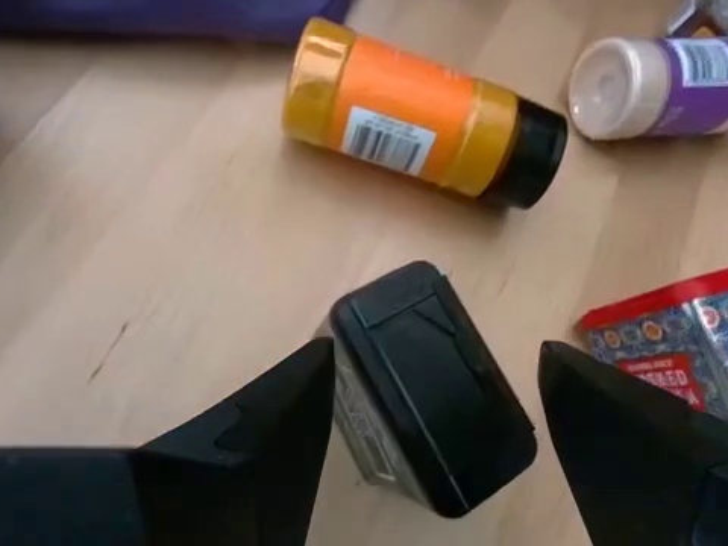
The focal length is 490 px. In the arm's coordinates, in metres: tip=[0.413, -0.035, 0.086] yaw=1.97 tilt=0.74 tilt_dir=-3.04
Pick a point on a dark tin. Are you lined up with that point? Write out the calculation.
Dark tin: at (429, 387)
Where the gripper would land, going straight down: (412, 371)
Error right in the image ≈ 0.005 m
Error up in the image ≈ -0.004 m
Image right, in the arm's axes = (cos(yaw), sin(yaw)) = (cos(1.97), sin(1.97)) = (-0.389, 0.921)
Image up, in the arm's axes = (-sin(yaw), cos(yaw)) = (-0.921, -0.389)
Move = error right · image right + error up · image up = 0.005 · (-0.389, 0.921) + (-0.004) · (-0.921, -0.389) = (0.002, 0.006) m
New position = tip + move = (0.413, -0.035) + (0.002, 0.006) = (0.415, -0.029) m
Length of the move = √(0.002² + 0.006²) = 0.006 m
Lined up (within 0.02 m)? 0.006 < 0.02, so yes
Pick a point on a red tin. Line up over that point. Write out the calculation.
Red tin: at (719, 357)
Where the gripper would land, going straight down: (412, 371)
Error right in the image ≈ 0.110 m
Error up in the image ≈ 0.010 m
Image right, in the arm's axes = (cos(yaw), sin(yaw)) = (cos(1.97), sin(1.97)) = (-0.389, 0.921)
Image up, in the arm's axes = (-sin(yaw), cos(yaw)) = (-0.921, -0.389)
Move = error right · image right + error up · image up = 0.110 · (-0.389, 0.921) + 0.010 · (-0.921, -0.389) = (-0.052, 0.097) m
New position = tip + move = (0.413, -0.035) + (-0.052, 0.097) = (0.361, 0.062) m
Length of the move = √((-0.052)² + 0.097²) = 0.110 m
Already lined up (within 0.02 m)? 0.110 ≥ 0.02, so no
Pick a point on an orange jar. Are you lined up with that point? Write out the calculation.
Orange jar: at (414, 129)
Where the gripper would land, going straight down: (412, 371)
Error right in the image ≈ 0.016 m
Error up in the image ≈ 0.099 m
Image right, in the arm's axes = (cos(yaw), sin(yaw)) = (cos(1.97), sin(1.97)) = (-0.389, 0.921)
Image up, in the arm's axes = (-sin(yaw), cos(yaw)) = (-0.921, -0.389)
Move = error right · image right + error up · image up = 0.016 · (-0.389, 0.921) + 0.099 · (-0.921, -0.389) = (-0.097, -0.024) m
New position = tip + move = (0.413, -0.035) + (-0.097, -0.024) = (0.316, -0.059) m
Length of the move = √((-0.097)² + (-0.024)²) = 0.100 m
Lined up (within 0.02 m)? 0.100 ≥ 0.02, so no
